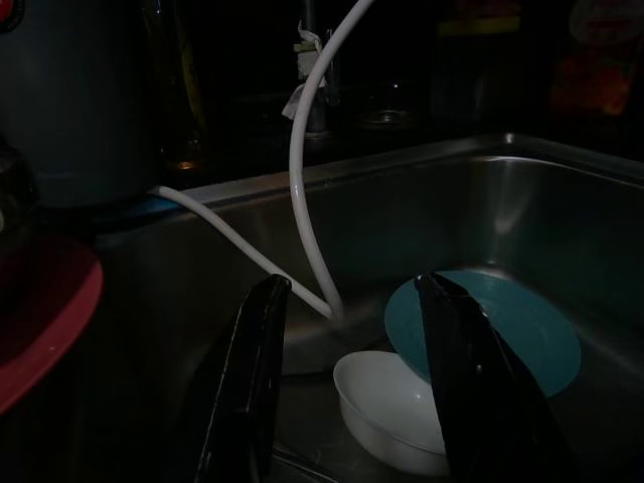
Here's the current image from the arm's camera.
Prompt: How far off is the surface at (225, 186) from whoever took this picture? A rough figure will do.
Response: 0.42 m.

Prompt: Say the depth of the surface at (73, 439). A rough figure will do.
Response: 0.20 m.

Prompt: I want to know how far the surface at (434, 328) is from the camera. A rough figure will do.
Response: 0.10 m.

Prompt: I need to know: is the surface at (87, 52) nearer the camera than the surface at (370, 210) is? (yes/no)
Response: Yes.

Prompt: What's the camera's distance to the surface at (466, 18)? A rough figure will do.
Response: 0.49 m.

